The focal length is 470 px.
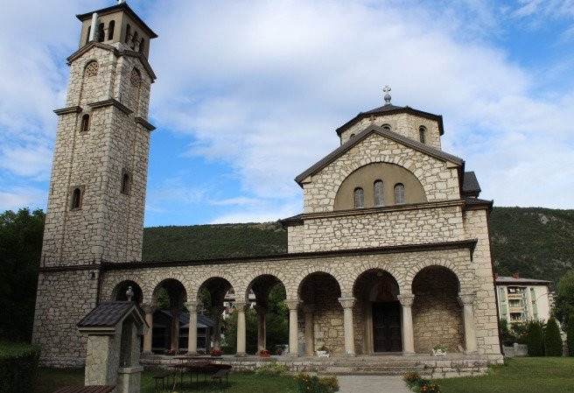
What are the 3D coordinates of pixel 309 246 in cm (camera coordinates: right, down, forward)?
(92, 206, 1941)

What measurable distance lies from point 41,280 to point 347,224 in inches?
528

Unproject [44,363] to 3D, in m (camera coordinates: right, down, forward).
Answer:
(-9.87, 6.79, 19.11)

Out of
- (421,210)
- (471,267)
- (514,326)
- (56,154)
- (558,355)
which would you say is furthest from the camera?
(514,326)

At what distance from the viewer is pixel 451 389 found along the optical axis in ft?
37.4

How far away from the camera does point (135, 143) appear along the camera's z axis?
2309 centimetres

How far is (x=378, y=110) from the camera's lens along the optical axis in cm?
2591

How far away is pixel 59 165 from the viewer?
21812mm

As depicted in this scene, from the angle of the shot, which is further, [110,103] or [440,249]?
[110,103]

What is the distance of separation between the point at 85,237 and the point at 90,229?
0.41m

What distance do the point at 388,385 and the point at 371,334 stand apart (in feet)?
21.3

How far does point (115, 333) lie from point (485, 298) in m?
14.2

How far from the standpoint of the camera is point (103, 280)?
1977 cm

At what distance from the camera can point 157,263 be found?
62.8ft

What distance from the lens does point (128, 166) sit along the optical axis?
22.5 meters

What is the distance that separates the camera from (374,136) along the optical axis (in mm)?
20016

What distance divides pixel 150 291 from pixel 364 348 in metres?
8.84

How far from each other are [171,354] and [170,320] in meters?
5.69

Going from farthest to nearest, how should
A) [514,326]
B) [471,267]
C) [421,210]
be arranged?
[514,326] → [421,210] → [471,267]

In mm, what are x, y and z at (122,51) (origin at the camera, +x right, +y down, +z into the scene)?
(-7933, -6986, 22609)

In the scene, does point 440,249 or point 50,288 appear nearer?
point 440,249

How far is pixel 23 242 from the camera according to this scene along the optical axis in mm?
23906

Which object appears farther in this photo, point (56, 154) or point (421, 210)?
point (56, 154)
